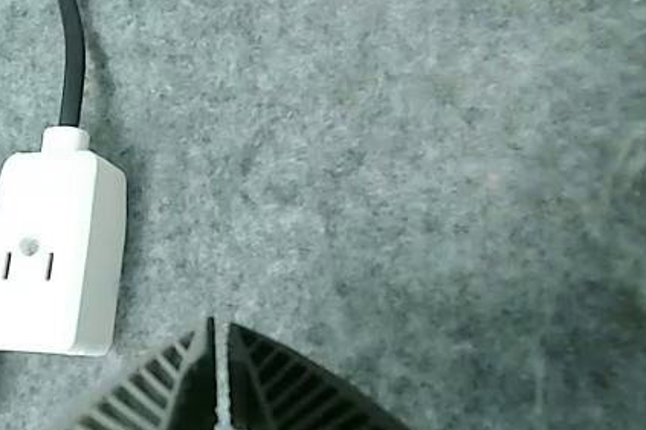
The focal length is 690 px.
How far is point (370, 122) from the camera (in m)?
0.17
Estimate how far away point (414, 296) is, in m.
0.15
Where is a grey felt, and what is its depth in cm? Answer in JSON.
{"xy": [432, 110], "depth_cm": 16.2}
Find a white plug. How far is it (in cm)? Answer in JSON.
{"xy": [46, 296], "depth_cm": 16.2}
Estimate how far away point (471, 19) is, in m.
0.16
